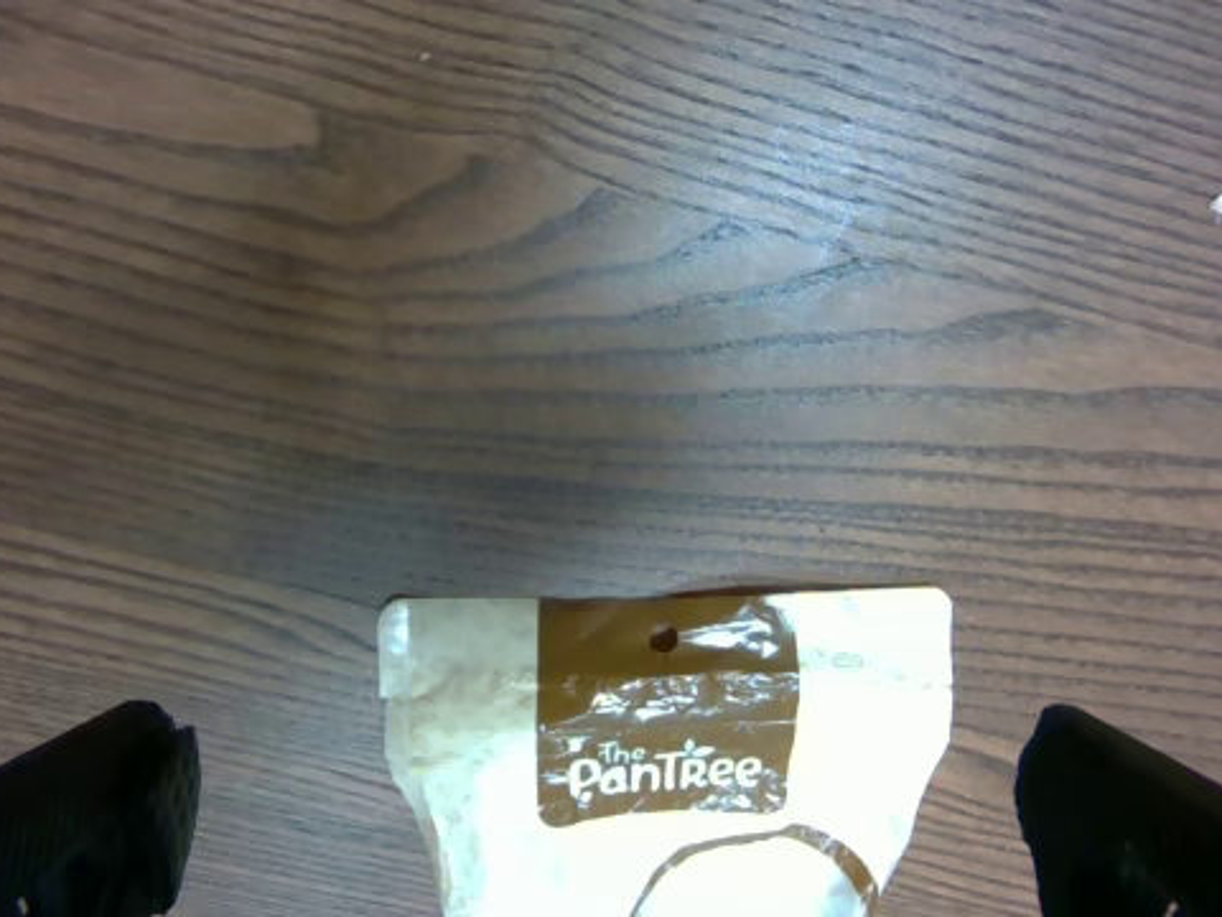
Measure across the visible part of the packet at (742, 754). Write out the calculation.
True size ≈ 15.4 cm
Edge pixels: (389, 762), (942, 750)
Size in pixels = √((942 - 389)² + (762 - 750)²) = 553 px
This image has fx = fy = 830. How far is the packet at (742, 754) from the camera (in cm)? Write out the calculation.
Depth = focal length × true size / size in pixels = 830 × 15.4 / 553 = 23.1 cm
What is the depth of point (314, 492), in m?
0.22
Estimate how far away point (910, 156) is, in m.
0.19
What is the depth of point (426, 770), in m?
0.22
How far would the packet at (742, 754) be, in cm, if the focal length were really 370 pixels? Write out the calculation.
Depth = focal length × true size / size in pixels = 370 × 15.4 / 553 = 10.3 cm
